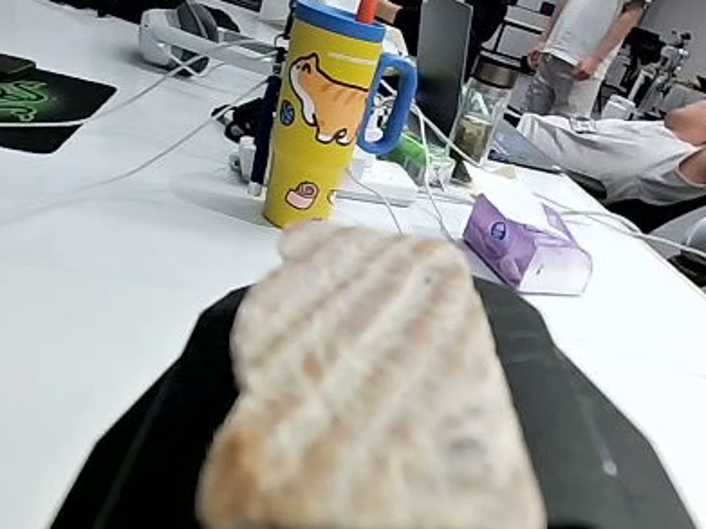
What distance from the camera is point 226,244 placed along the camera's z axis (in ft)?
1.634

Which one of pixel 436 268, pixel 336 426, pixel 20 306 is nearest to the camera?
pixel 336 426

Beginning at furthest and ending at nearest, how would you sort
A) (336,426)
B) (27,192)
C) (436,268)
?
(27,192), (436,268), (336,426)

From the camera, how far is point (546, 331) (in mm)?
74

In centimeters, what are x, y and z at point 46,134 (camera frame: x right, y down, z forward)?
(-33.0, -14.0, 59.4)

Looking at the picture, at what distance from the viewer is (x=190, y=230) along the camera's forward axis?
19.84 inches

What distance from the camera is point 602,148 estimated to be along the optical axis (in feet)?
4.978

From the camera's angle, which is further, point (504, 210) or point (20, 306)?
point (504, 210)

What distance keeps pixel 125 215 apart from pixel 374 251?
46.5cm

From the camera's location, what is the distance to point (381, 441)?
0.193 ft

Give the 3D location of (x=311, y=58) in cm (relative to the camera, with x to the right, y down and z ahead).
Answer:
(-3.6, -18.0, 47.2)

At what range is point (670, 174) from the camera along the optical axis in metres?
1.398

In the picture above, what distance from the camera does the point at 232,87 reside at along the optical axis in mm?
941

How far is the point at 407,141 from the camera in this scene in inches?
30.18

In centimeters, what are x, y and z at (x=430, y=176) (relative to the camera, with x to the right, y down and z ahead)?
(10.8, -12.3, 75.1)

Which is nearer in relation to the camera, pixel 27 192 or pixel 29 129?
pixel 27 192

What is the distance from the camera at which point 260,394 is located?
0.209ft

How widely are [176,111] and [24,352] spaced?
1.707 ft

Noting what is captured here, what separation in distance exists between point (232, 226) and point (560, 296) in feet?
1.164

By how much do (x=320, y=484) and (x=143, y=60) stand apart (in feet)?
3.360

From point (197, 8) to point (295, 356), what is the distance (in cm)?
104.7

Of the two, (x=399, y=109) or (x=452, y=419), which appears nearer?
(x=452, y=419)
